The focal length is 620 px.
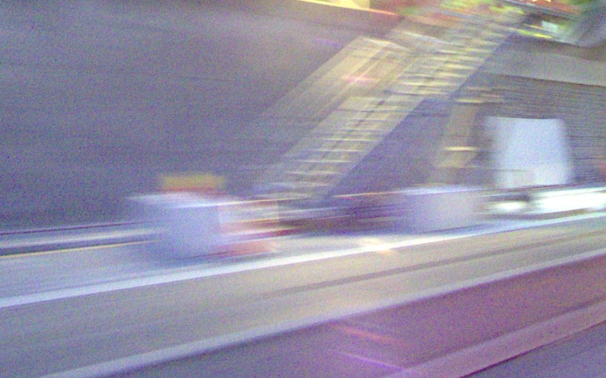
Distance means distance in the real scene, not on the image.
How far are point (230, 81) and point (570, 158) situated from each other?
11595mm

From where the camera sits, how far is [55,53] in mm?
9325

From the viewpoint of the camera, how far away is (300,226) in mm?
9841

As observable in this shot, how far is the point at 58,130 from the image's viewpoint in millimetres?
9498

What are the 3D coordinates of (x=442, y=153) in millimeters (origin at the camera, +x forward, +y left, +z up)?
(14817, -3426, 822)

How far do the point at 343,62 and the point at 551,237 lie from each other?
560cm

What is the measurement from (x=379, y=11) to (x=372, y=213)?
495cm

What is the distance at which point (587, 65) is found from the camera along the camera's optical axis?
59.7ft

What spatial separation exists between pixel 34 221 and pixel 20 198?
37 centimetres

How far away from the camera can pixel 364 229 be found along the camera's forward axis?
380 inches

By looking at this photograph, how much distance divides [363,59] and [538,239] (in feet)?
18.8

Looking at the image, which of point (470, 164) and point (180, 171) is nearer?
point (180, 171)

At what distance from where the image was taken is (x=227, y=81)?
11.2m

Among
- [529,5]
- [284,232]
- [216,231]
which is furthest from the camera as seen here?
[529,5]

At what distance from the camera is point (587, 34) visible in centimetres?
1761

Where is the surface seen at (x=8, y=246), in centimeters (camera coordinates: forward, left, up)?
(779, 357, -66)

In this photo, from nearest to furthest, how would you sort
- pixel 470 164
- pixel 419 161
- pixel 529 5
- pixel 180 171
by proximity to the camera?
pixel 180 171, pixel 529 5, pixel 419 161, pixel 470 164

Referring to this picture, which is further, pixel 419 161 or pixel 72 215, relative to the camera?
pixel 419 161

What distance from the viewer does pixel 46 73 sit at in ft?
30.5

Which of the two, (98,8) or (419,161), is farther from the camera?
(419,161)

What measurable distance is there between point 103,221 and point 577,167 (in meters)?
14.7

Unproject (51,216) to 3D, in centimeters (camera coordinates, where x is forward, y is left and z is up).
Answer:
(930, 367, -37)

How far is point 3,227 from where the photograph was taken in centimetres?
876
